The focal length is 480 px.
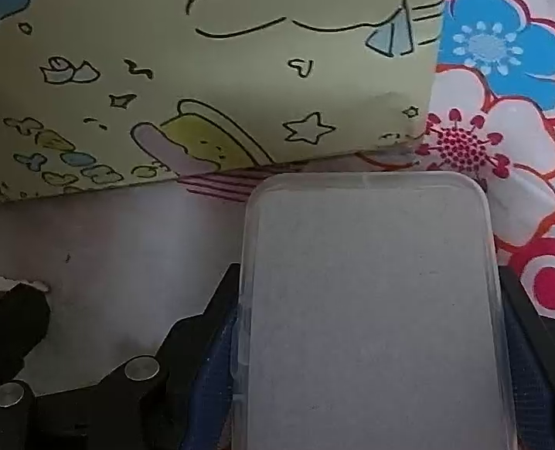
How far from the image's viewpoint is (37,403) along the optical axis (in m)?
0.080

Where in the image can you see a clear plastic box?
[375, 344]

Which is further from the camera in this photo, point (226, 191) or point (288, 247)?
point (226, 191)

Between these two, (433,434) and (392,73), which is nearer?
(433,434)

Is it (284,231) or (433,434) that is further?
(284,231)

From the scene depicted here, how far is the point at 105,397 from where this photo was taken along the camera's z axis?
0.254 ft

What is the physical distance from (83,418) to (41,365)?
75mm

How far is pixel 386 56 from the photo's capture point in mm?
104

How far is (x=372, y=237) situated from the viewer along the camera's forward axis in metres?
0.104

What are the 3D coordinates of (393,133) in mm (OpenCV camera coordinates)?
(33, -26, 133)

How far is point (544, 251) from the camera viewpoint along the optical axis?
0.406 ft

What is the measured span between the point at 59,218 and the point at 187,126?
7.0 cm

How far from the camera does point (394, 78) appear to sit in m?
0.111

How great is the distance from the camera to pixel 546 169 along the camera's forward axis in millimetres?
134

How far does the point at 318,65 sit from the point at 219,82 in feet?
0.078

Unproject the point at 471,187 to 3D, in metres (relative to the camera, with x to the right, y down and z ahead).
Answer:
(0.046, -0.008, 0.106)

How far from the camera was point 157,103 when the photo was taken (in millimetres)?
114

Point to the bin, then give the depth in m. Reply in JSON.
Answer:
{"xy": [127, 28], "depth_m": 0.091}

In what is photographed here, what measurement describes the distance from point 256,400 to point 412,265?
0.044 m
